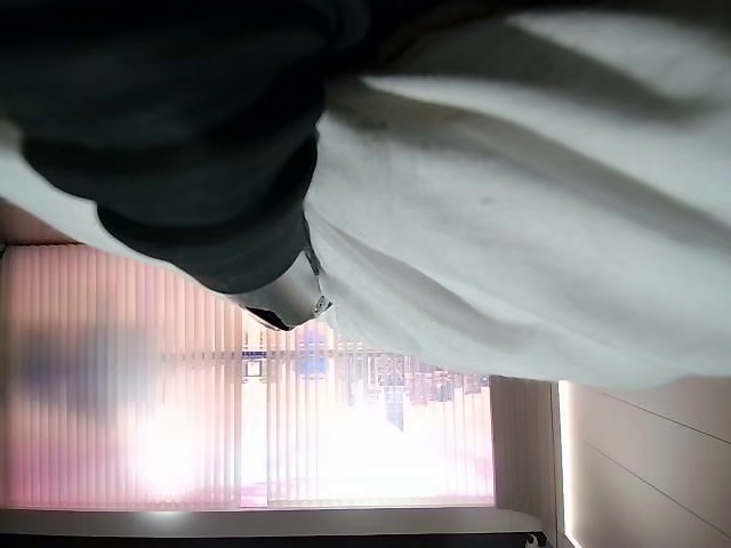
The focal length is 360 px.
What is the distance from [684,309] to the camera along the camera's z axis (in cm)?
8.3

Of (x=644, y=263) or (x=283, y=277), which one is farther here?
(x=283, y=277)

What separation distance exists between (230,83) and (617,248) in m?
0.086

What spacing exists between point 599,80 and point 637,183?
0.072 feet

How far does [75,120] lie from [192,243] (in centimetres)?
3.3

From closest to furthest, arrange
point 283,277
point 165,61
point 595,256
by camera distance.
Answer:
1. point 165,61
2. point 595,256
3. point 283,277

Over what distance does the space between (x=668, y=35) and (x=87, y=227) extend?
0.481ft

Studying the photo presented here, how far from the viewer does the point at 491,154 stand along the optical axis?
3.01 inches

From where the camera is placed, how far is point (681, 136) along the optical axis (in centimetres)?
6.5

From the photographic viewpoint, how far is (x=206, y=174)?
74 mm

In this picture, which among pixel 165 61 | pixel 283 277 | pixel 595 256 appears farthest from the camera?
pixel 283 277

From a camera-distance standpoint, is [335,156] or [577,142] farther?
[335,156]

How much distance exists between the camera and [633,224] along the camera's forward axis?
0.247 feet

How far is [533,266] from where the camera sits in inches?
3.46

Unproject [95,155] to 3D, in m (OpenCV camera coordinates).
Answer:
(-0.048, -0.026, 0.069)

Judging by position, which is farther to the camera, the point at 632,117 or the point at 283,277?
the point at 283,277

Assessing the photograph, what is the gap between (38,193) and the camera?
0.127 metres

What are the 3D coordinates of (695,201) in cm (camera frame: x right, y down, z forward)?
(6.7, -1.7, 7.0)

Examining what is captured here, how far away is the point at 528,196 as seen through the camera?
0.257 ft

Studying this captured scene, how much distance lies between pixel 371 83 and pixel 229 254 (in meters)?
0.054

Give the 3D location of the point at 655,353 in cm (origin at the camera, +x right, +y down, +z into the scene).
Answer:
(8.0, 1.6, 9.5)

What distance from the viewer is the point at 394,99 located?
0.261 feet
